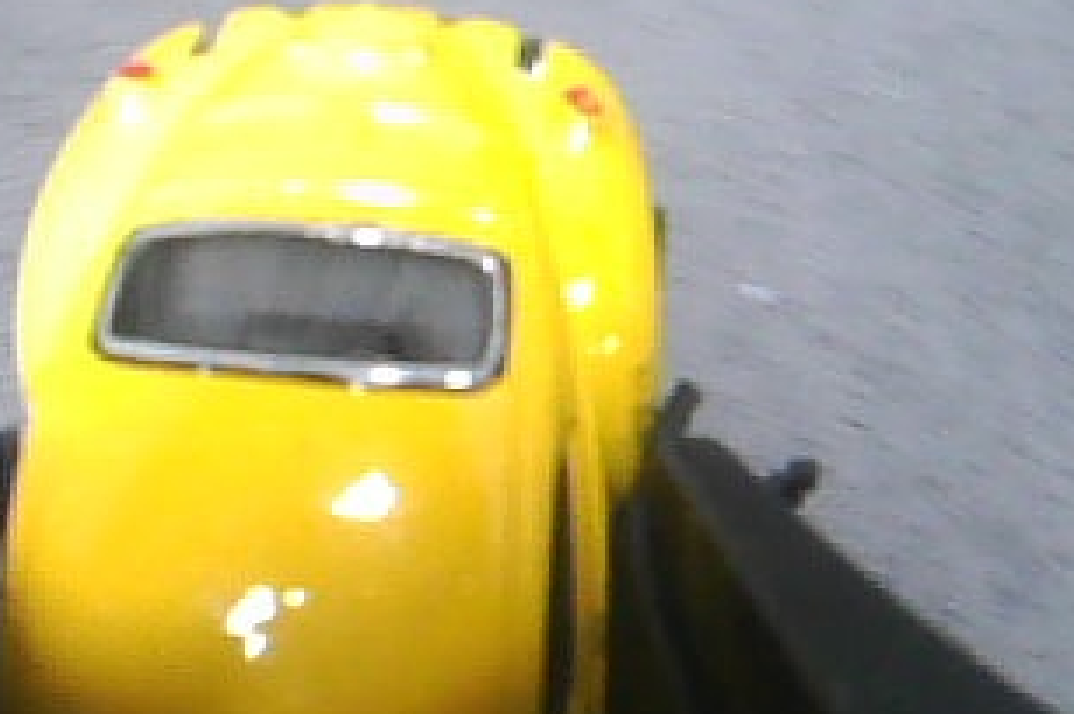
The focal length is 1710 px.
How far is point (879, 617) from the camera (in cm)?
8.8
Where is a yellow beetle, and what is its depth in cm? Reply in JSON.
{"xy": [341, 288], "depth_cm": 10.8}
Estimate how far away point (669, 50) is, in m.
0.357
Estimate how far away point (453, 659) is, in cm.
10.1
